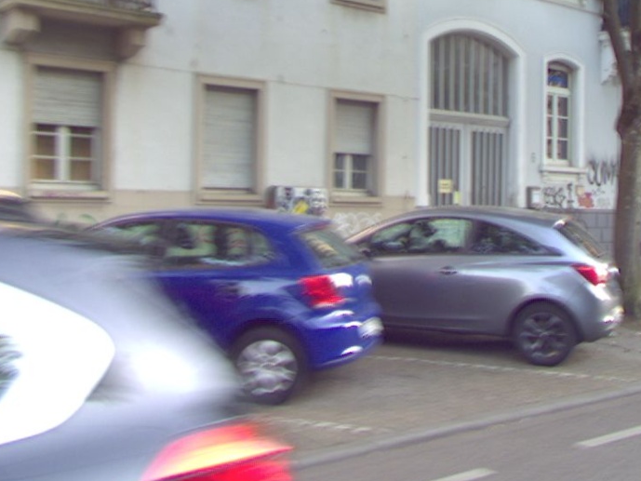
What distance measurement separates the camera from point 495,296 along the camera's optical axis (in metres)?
9.13

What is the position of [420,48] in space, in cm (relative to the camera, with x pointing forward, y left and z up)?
(1579, -171, 318)

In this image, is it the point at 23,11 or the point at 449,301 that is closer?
the point at 449,301

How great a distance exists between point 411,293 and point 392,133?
21.0 feet

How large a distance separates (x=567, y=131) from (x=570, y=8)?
241 cm

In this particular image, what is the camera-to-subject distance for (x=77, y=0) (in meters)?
12.1

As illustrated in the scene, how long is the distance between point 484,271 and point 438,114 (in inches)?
302

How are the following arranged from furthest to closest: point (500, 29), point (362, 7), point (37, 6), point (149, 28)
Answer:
point (500, 29)
point (362, 7)
point (149, 28)
point (37, 6)

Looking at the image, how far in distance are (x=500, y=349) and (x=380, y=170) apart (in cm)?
605

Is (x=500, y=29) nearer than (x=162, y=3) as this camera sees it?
No

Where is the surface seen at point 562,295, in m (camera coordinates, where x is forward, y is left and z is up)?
(8.90, -2.32, -0.50)

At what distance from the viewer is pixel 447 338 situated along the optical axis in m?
10.3

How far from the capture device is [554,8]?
18.2 metres

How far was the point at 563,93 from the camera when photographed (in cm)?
1873

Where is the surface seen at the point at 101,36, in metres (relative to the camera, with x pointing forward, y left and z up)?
(12.02, 2.87, 2.57)

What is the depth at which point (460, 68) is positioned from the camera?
18816mm

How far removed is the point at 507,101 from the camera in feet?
58.6

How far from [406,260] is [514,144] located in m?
8.84

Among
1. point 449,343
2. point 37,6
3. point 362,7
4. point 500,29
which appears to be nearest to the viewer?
point 449,343

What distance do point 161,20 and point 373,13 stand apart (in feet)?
13.0

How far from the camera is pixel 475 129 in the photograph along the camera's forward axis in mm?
17107

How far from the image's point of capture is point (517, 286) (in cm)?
906

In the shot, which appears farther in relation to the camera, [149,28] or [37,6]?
[149,28]
